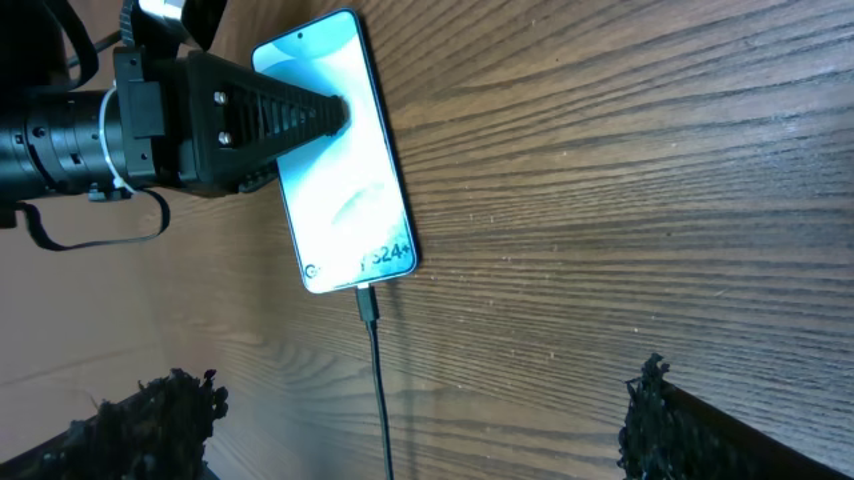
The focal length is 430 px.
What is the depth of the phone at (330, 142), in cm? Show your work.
Actual size ≈ 16.1 cm
Opposite edges: (302, 27), (364, 282)
Apparent size = √((364 − 302)² + (282 − 27)²) = 262 px
Distance from the camera = focal length × actual size ÷ apparent size = 430 × 16.1 ÷ 262 = 26.4 cm
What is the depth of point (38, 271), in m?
0.68
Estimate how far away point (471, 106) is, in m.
0.21
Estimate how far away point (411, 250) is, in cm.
24.8
